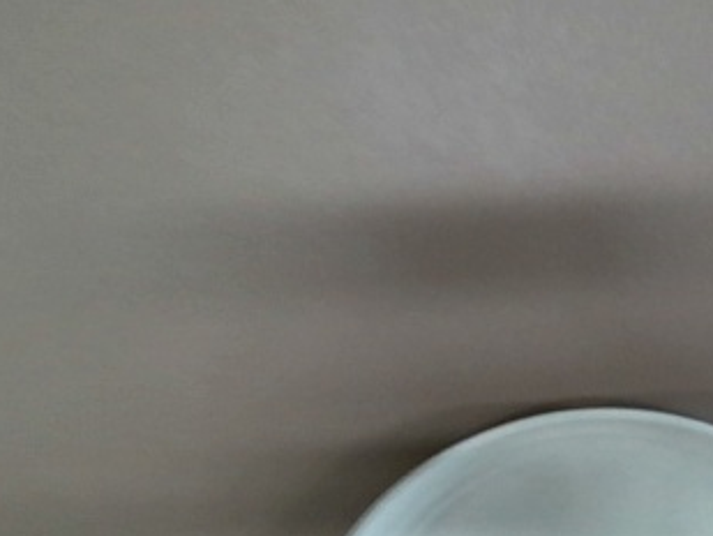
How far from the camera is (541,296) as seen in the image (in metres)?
0.288

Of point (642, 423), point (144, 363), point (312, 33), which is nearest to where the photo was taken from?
point (642, 423)

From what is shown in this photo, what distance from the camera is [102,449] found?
0.319 meters

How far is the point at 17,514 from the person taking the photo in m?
0.327

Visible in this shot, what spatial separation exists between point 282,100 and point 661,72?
0.120 metres

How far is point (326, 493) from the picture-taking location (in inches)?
12.13

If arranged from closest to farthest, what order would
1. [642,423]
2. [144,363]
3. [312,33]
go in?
[642,423] → [312,33] → [144,363]

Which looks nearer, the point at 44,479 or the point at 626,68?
the point at 626,68

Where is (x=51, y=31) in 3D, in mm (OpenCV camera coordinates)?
(-93, -74, 305)

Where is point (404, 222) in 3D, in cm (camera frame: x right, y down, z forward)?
(1.6, -1.4, 29.3)

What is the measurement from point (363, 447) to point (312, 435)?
1.8 cm

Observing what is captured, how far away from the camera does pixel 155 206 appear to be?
1.005 feet

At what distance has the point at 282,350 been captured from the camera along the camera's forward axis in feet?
0.999

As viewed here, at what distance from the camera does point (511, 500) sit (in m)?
0.291

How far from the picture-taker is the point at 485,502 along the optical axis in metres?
0.292

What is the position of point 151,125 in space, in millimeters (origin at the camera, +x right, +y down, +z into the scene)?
(-64, -45, 303)

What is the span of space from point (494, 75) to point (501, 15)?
0.018m

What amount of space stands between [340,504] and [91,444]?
0.087 meters

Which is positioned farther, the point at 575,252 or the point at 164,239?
the point at 164,239

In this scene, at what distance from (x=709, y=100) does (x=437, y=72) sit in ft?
0.284

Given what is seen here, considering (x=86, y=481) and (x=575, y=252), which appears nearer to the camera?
(x=575, y=252)

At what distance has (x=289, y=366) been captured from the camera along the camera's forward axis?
305 millimetres
